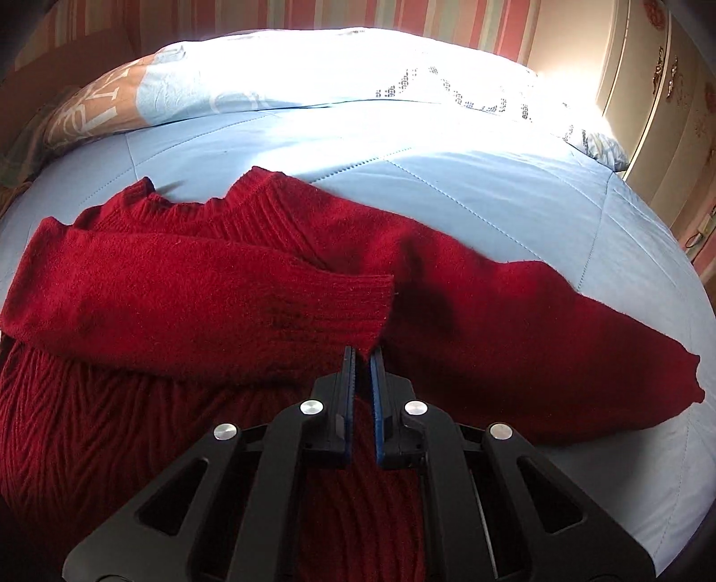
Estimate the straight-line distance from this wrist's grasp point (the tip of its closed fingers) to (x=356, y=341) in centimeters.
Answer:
1.2

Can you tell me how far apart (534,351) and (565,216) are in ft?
0.743

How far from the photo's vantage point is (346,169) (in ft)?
0.884

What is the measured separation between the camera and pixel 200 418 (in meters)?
0.110

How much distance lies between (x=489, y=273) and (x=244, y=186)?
207 millimetres

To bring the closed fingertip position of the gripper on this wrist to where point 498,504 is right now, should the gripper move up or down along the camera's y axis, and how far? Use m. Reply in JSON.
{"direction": "down", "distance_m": 0.017}

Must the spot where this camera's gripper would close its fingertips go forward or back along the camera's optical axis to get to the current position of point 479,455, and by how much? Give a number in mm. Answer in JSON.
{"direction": "back", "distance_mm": 68}

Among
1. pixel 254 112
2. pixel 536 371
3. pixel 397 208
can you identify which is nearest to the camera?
pixel 536 371

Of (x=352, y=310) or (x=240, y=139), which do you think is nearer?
(x=352, y=310)

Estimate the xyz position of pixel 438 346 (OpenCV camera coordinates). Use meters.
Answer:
(0.044, 0.033, 0.145)

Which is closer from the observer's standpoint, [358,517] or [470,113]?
[358,517]

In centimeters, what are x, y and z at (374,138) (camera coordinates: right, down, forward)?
(2.1, -19.2, 32.5)

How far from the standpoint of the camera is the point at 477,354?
0.142 meters

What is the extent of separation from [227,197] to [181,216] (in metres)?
0.044

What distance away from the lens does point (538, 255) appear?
0.706 feet

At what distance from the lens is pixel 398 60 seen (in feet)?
1.221

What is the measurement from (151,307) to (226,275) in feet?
0.179

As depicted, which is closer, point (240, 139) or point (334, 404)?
point (334, 404)

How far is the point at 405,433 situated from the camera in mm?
71

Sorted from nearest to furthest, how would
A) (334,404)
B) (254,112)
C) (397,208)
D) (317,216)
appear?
(334,404) → (317,216) → (397,208) → (254,112)

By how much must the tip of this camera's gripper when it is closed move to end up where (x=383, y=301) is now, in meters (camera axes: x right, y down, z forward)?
(0.012, -0.028, 0.015)

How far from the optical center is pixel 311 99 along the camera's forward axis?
406 millimetres

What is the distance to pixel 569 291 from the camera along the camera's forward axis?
6.97 inches

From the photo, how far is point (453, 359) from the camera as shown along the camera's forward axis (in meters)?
0.139

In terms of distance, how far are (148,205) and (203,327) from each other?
0.512 ft

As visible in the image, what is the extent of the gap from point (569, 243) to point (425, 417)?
0.276 metres

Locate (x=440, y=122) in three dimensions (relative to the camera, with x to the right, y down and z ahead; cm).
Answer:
(13.5, -26.8, 38.4)
